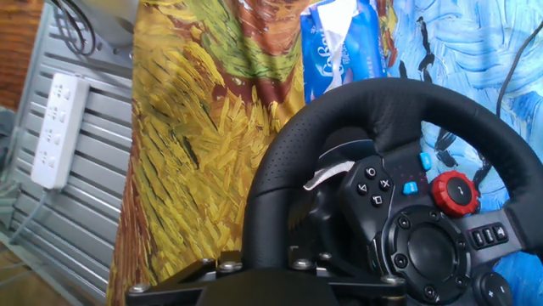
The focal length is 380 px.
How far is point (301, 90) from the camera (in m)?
0.51
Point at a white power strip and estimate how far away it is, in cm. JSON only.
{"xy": [58, 127], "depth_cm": 65.8}
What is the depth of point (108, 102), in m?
0.66
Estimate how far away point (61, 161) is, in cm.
65.8
